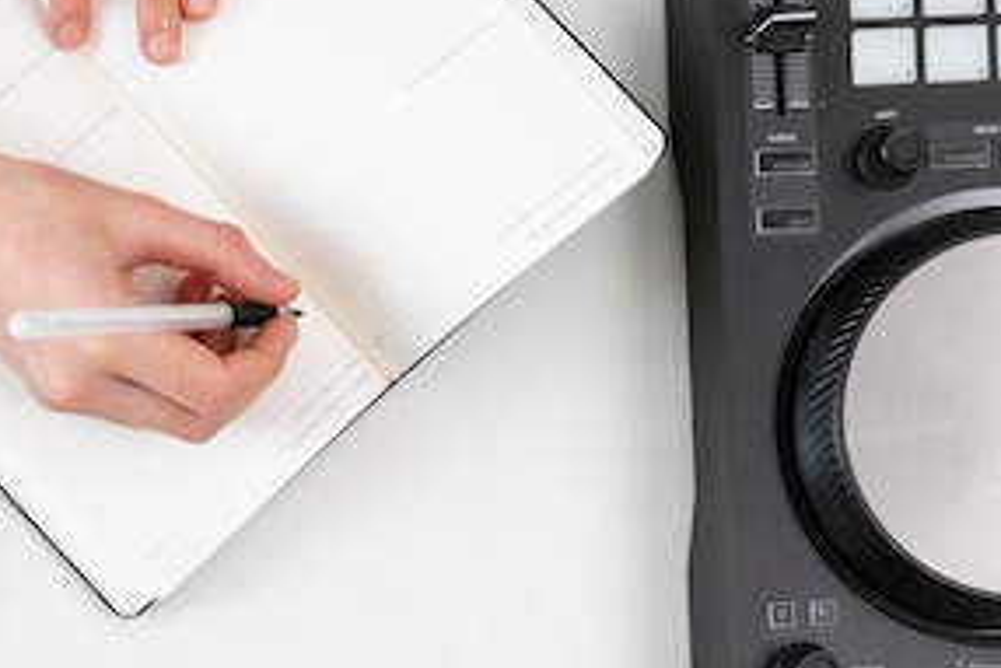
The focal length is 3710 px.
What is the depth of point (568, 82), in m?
1.386
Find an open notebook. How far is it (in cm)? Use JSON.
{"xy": [281, 145], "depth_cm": 139.3}
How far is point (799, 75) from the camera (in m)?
1.375
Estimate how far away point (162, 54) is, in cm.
138.9
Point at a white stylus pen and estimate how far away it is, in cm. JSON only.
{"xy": [138, 320], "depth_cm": 132.3}
